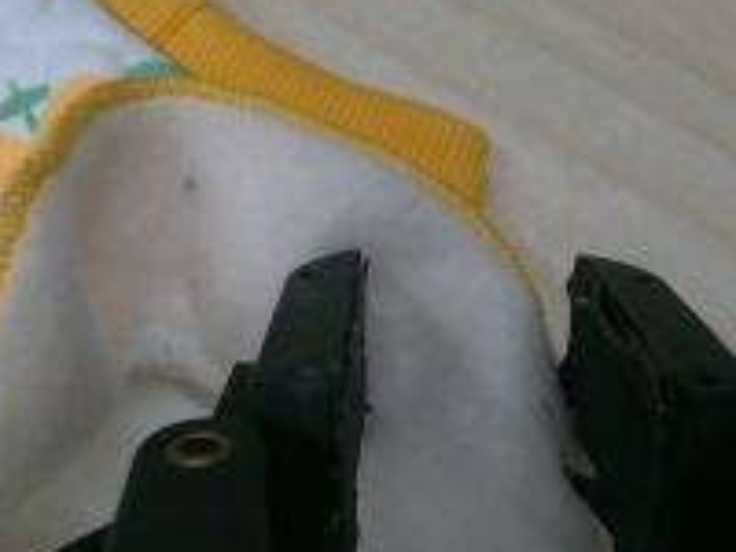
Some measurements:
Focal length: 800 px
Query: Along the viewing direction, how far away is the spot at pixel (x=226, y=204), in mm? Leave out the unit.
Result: 96
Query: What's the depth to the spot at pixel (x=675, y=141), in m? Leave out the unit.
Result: 0.132
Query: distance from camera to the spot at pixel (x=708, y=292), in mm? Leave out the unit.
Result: 124
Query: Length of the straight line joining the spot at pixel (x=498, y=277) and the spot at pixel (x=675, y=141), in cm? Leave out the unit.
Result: 5.9
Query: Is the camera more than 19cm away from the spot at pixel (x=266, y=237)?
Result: no
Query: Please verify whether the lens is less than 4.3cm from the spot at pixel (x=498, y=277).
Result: no
